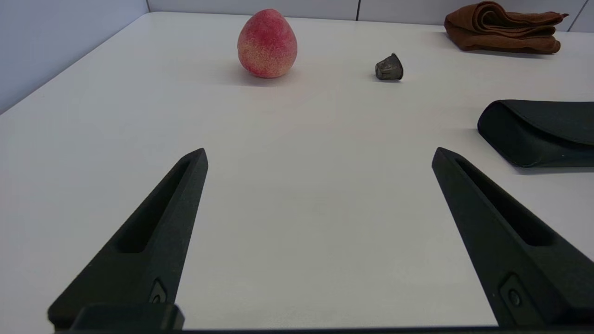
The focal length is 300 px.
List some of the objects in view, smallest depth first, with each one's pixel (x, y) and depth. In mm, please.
red peach: [267, 44]; 344 mm
brown folded cloth: [486, 25]; 470 mm

